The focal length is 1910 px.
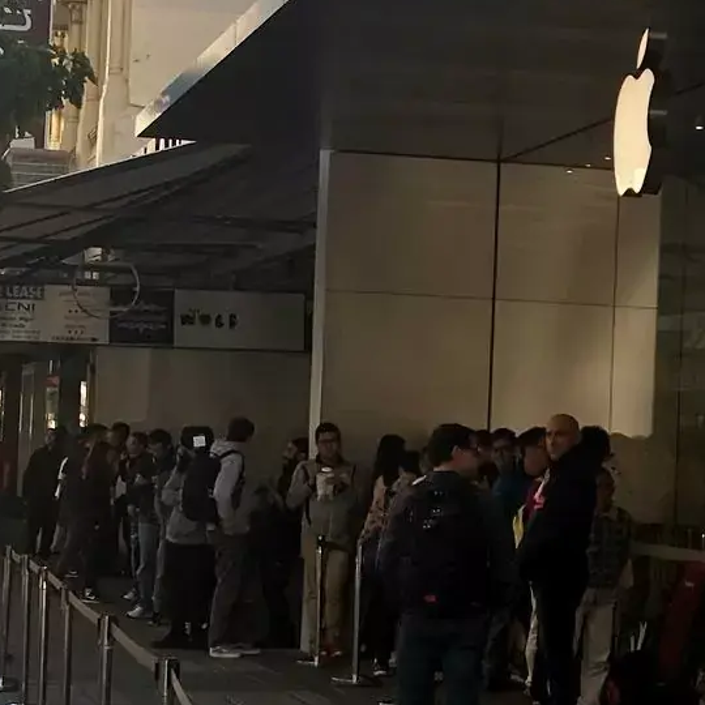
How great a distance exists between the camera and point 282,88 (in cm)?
1292

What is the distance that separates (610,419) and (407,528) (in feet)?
21.3

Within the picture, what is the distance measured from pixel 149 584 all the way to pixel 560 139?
22.6 ft

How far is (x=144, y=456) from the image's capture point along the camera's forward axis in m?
20.0

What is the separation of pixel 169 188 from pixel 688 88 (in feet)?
19.2

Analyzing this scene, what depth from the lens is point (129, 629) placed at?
57.5 ft

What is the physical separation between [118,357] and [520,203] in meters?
12.1

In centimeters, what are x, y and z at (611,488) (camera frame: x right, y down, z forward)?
(162, 85, 1198)

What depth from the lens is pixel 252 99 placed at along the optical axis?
13384 millimetres

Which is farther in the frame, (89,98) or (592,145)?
(89,98)

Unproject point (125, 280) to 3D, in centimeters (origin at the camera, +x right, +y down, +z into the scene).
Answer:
(-283, -91, 2389)

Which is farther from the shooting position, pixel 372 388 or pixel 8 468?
pixel 8 468

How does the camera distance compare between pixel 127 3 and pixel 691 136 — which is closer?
pixel 691 136

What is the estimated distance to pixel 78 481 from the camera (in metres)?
19.1

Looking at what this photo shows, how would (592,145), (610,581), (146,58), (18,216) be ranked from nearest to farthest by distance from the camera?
(610,581)
(592,145)
(18,216)
(146,58)

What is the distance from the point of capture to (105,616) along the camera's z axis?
8.97 metres

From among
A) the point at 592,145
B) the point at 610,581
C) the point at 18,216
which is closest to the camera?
the point at 610,581

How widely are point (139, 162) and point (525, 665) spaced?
200 inches

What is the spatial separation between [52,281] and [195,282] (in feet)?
6.62

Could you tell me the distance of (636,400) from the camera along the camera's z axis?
48.3 ft

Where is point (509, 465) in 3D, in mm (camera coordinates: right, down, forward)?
(1110, 797, 13502)

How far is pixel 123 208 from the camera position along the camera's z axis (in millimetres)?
17826

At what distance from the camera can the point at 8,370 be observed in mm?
37592
